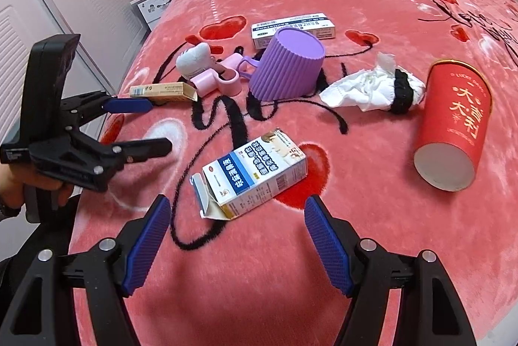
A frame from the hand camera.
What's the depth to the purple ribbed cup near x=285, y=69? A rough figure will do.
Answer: about 21 centimeters
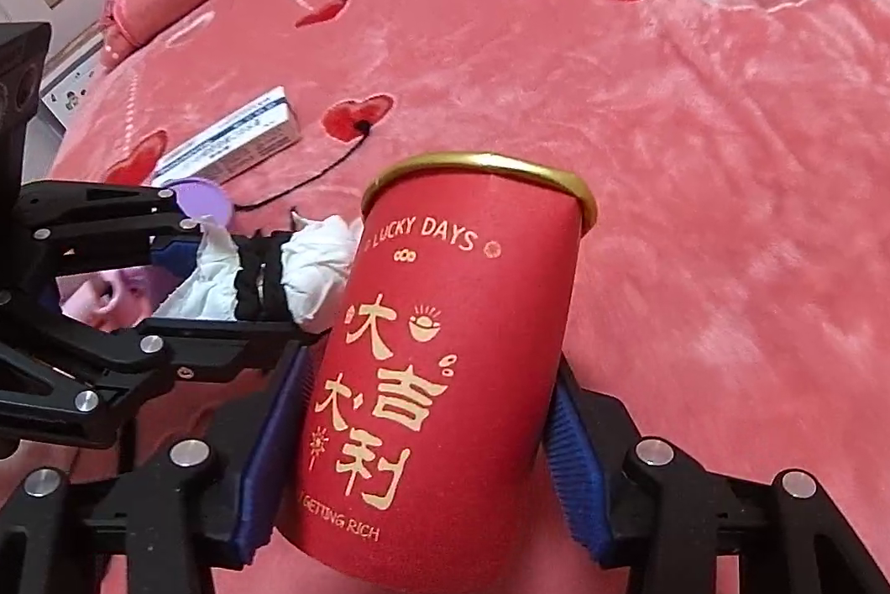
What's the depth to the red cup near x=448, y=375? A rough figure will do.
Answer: about 9 centimeters
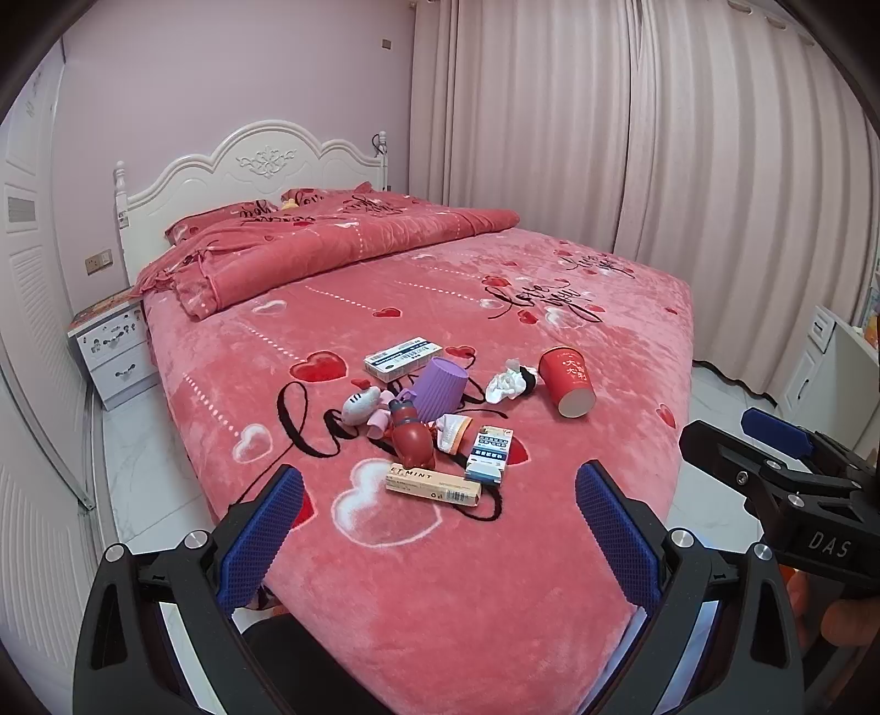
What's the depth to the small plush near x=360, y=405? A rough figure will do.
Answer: about 37 centimeters
